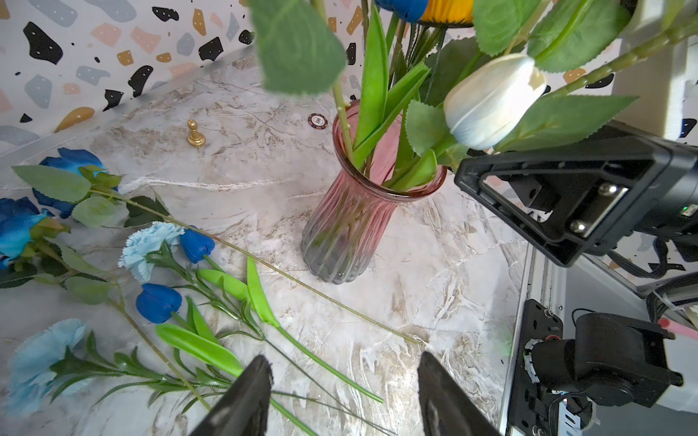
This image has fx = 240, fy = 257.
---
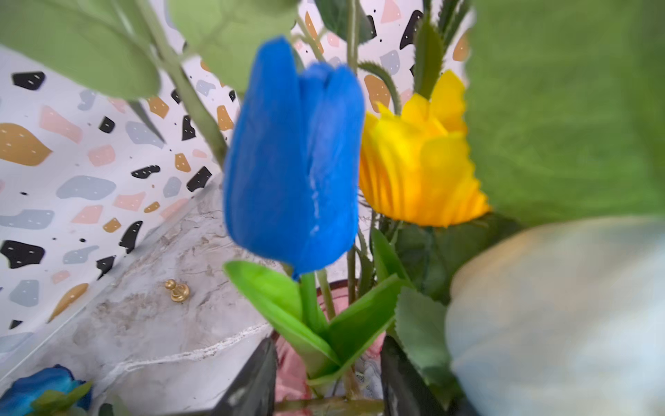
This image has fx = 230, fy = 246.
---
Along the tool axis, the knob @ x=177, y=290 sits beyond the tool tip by 0.20 meters.
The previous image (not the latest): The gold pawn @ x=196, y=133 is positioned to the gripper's left.
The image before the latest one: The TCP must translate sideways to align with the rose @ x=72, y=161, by 0.31 meters left.
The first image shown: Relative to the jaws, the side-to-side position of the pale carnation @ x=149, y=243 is 0.21 meters left.
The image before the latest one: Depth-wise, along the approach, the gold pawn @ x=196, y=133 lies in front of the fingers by 0.35 meters.
